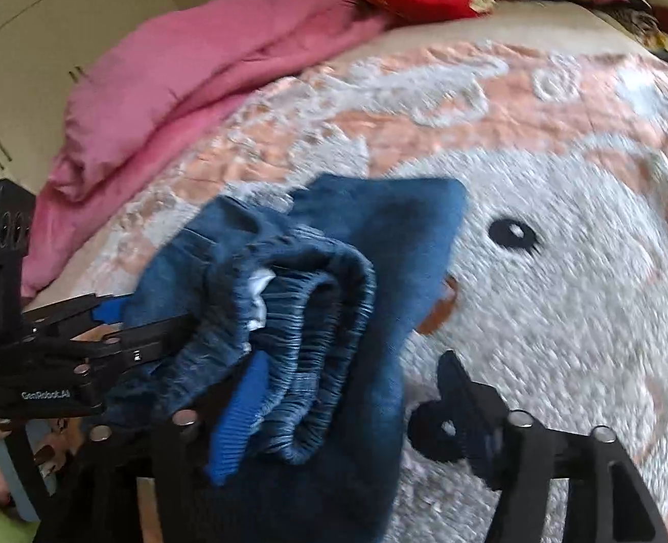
How far is point (248,25) from where the picture was taken, in cm?
=> 49.3
Depth to point (500,454), please. [cm]
=> 5.9
Find the distance between point (537,352) and the camera. [cm]
=> 11.0
Given point (320,298) and point (488,146), return the one farther from the camera.
=> point (488,146)
What's the range from the camera to point (338,49), in cm?
=> 63.8
Report the depth value at point (483,460). [cm]
=> 6.1
